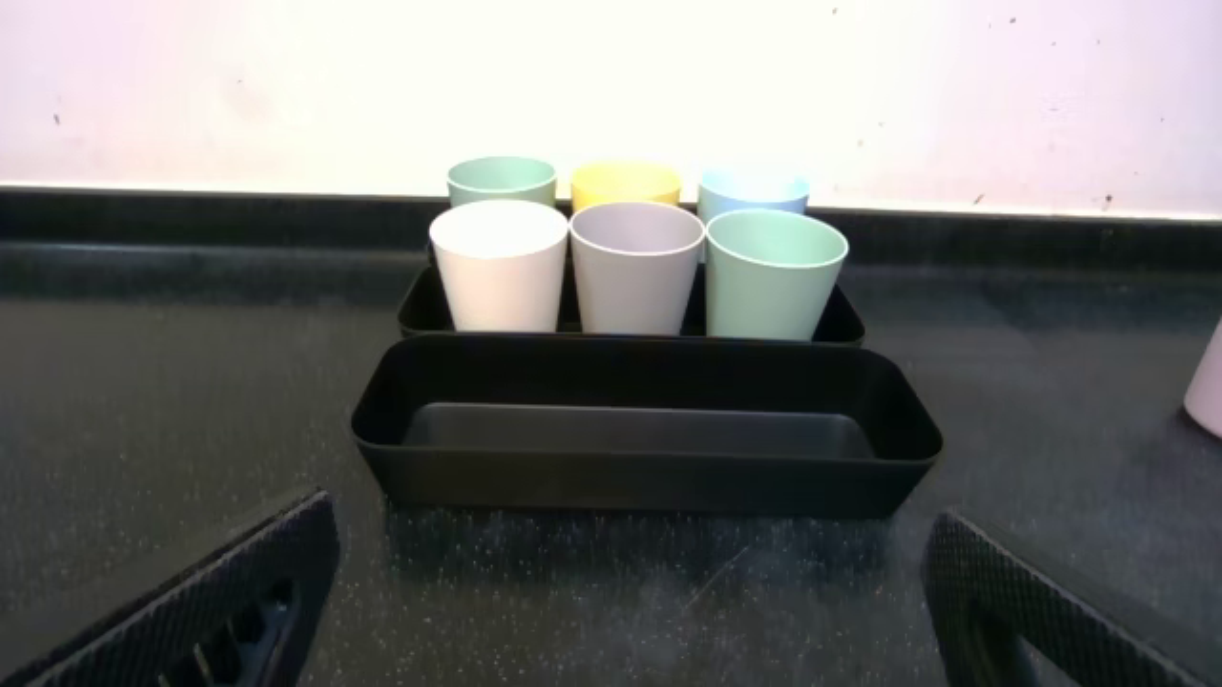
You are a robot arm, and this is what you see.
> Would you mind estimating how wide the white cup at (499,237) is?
about 2.6 inches
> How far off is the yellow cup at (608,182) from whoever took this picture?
about 18.0 inches
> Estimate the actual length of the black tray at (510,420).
about 10.5 inches
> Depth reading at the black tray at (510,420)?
about 13.3 inches
